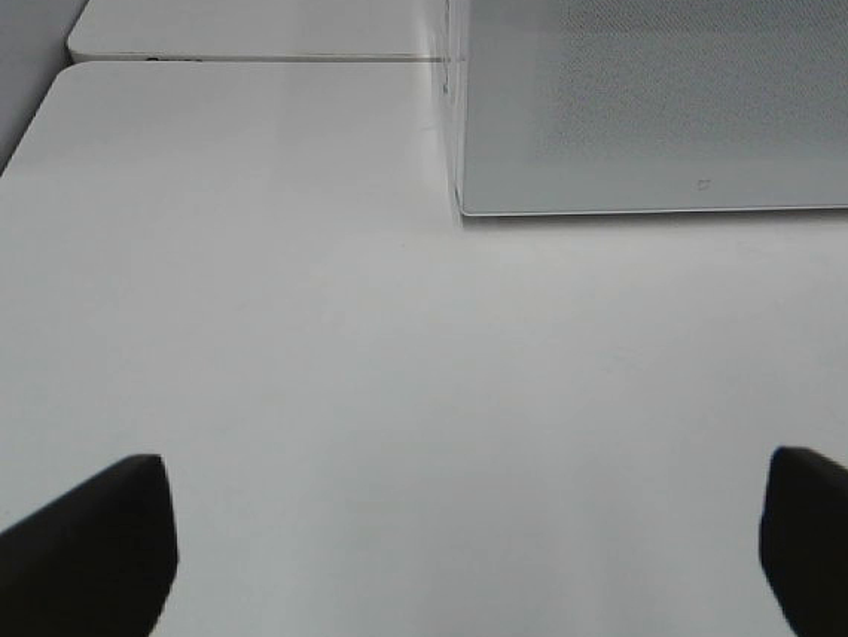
Operator: On the wrist camera, does the arm need to shift up or down to be pointed dead at the microwave at pixel [701, 95]? Answer in a sentence.
Robot: Move the hand up.
Operator: gripper has to go left to reach the microwave at pixel [701, 95]?
Robot: no
Operator: How much more must the gripper move forward for its fingers to be level with the microwave at pixel [701, 95]? No need to be exact. Tell me briefly.
Robot: 377 mm or so.
